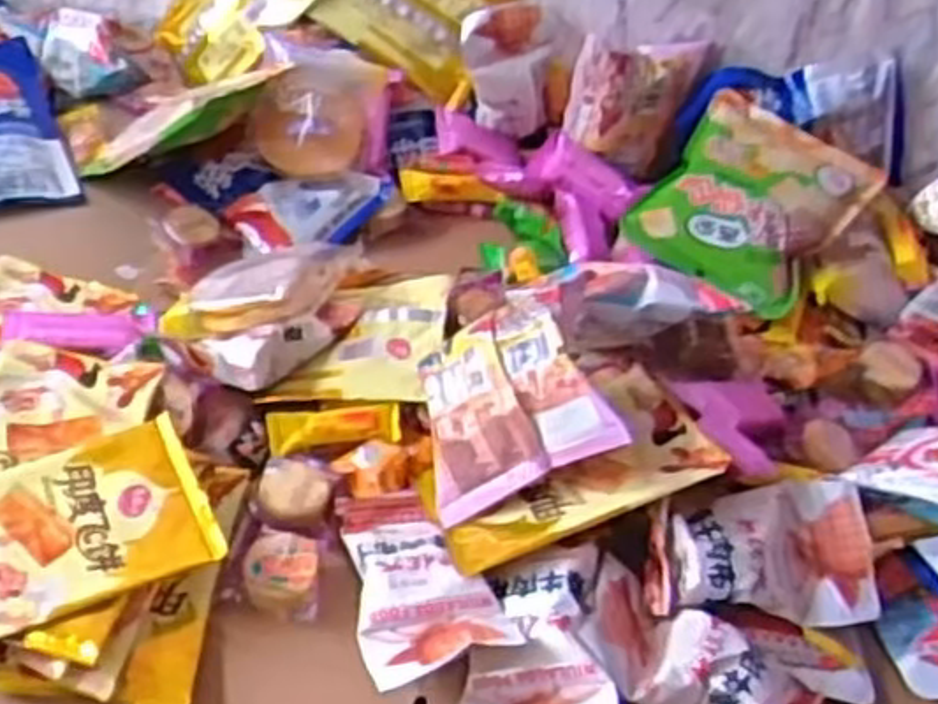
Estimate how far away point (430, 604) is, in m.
0.594
